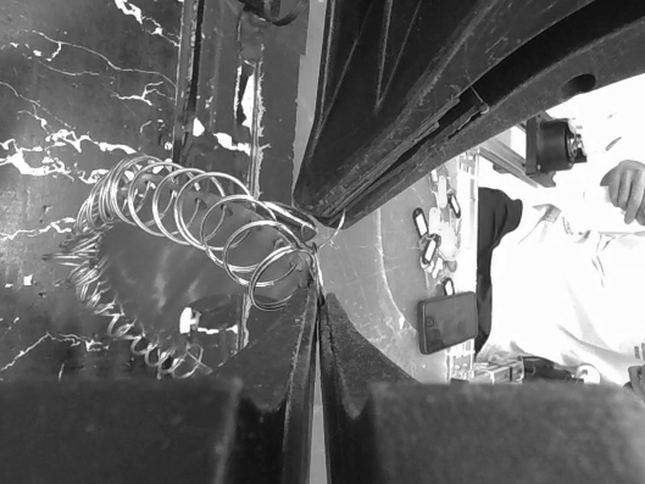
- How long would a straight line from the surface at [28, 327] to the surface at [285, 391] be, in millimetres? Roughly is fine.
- 292 millimetres.
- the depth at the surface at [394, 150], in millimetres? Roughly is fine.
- 130 millimetres.
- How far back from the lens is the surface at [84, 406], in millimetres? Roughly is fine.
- 33 millimetres.
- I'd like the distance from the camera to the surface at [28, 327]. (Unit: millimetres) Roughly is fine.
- 299 millimetres.
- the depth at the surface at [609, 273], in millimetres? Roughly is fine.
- 979 millimetres.
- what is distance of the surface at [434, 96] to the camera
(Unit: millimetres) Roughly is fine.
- 119 millimetres.
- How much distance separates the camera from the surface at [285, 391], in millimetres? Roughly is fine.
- 72 millimetres.
